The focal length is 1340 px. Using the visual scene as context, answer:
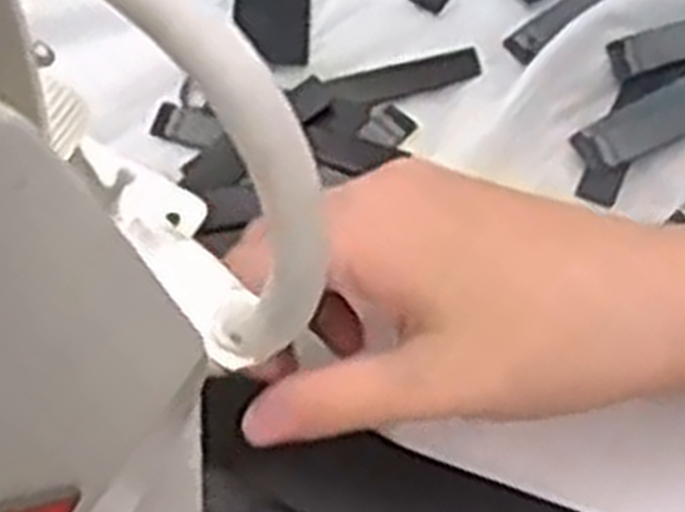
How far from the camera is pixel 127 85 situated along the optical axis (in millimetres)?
430

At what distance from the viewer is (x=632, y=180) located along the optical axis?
0.40m

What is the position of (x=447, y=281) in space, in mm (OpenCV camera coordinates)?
(25, 6, 316)

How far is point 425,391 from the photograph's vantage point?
1.068 ft

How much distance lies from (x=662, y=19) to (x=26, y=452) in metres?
0.30

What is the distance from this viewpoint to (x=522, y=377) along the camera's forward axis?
318 mm

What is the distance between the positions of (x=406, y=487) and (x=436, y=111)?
4.74 inches

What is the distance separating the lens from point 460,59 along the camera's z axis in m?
0.43

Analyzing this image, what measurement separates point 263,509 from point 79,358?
211mm

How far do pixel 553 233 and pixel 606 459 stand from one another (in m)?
0.08

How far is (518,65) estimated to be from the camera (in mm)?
427

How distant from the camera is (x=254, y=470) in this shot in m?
0.36

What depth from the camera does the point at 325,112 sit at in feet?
1.39

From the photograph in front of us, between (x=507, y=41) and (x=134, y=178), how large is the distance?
12.8cm

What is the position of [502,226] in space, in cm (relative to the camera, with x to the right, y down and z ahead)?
(3.8, -0.7, 31.9)

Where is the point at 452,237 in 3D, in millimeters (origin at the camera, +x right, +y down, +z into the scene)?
(26, -4, 314)

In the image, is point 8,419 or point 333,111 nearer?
point 8,419

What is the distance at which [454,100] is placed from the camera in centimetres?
42.2

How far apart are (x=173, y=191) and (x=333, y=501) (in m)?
0.10
